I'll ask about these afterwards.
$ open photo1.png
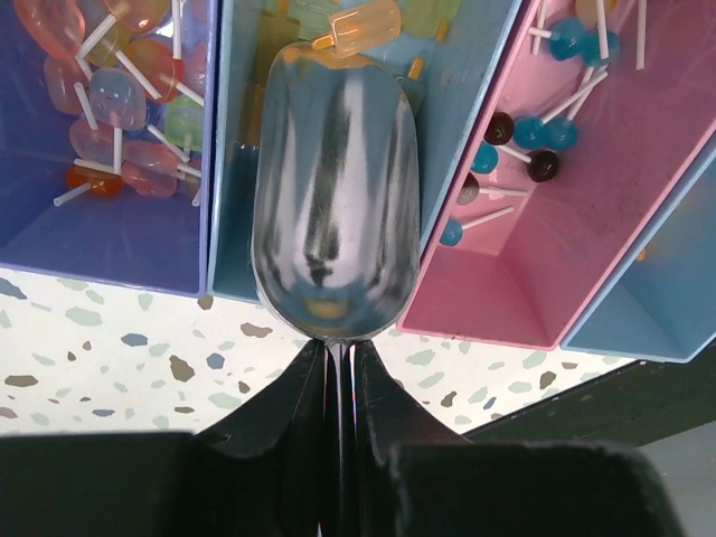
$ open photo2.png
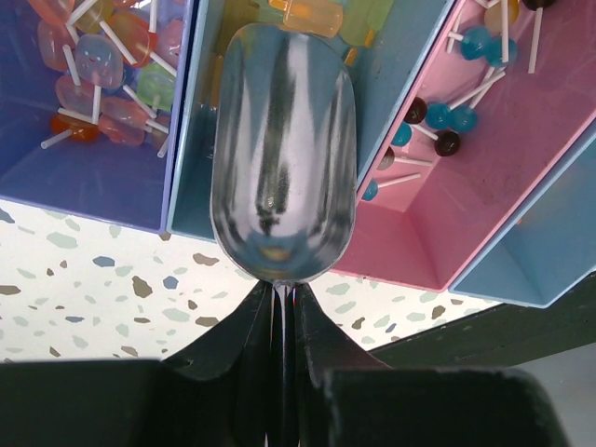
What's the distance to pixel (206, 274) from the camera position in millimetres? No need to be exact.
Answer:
288
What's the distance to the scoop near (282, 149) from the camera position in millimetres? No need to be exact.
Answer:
127
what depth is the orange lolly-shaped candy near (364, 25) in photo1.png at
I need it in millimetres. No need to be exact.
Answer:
166
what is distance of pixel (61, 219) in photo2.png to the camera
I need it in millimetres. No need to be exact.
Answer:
247
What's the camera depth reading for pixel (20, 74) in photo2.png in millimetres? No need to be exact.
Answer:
164
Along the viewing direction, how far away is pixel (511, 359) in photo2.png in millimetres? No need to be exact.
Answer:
383
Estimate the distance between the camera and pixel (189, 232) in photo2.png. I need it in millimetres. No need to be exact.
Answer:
165
